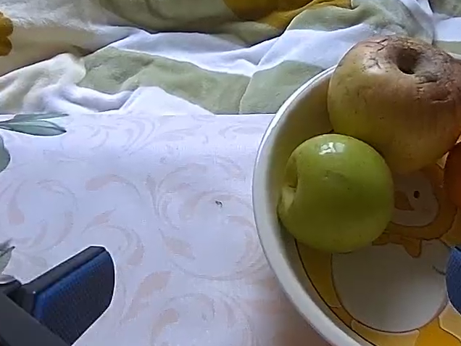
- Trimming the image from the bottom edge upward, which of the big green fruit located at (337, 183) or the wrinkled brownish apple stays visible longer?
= the wrinkled brownish apple
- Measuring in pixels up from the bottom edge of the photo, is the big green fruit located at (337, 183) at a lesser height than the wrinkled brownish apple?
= yes
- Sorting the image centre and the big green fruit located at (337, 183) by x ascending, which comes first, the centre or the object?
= the centre
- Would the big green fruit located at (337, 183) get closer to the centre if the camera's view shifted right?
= yes
